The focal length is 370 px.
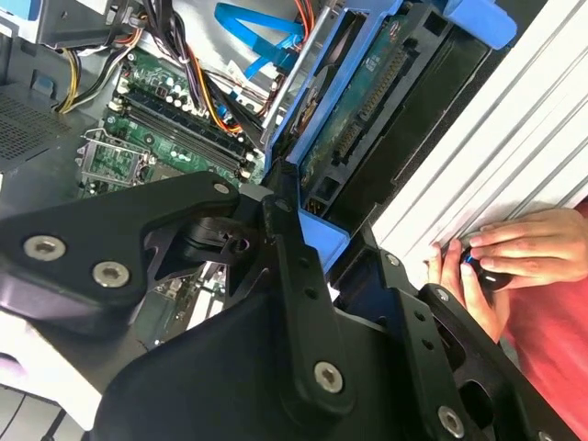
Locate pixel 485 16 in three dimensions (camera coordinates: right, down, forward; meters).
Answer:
(0.052, -0.054, 0.096)

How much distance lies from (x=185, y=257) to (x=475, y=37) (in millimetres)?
104

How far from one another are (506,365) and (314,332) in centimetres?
6.3

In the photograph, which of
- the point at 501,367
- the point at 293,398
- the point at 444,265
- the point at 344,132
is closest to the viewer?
the point at 293,398

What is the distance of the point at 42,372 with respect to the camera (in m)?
0.06

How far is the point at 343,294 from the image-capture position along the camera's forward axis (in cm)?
13.7

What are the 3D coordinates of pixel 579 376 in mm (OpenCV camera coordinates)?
(434, 240, 544)

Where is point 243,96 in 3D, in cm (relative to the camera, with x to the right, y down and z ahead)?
(-4.7, -11.4, 34.3)

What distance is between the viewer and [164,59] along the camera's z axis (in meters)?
0.37

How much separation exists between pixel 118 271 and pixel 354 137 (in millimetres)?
84

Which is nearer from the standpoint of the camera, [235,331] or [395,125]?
[235,331]

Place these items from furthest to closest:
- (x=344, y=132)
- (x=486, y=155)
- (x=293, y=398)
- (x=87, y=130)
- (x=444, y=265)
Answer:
(x=444, y=265) → (x=486, y=155) → (x=87, y=130) → (x=344, y=132) → (x=293, y=398)

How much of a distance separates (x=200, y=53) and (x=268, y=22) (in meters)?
0.15

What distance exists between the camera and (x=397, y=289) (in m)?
0.11

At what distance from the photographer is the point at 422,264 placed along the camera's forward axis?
1.664ft

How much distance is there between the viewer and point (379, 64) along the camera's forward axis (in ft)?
0.38

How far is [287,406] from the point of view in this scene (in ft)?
0.20

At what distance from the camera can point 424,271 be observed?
1.682 feet

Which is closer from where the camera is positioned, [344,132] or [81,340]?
[81,340]

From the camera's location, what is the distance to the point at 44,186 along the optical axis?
1.162ft

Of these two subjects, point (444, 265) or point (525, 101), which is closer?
point (525, 101)

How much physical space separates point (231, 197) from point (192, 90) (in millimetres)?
255

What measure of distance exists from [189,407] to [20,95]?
0.44 m
